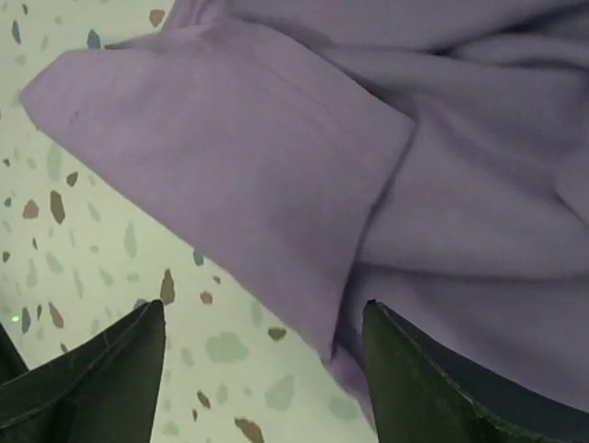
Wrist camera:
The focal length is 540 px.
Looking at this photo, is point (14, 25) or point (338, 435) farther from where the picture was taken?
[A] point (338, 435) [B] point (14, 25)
B
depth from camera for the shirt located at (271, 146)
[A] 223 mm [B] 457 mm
A
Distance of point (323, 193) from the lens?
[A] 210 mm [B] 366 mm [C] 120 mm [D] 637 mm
A
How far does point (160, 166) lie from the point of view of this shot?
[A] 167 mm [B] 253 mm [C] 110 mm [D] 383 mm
B
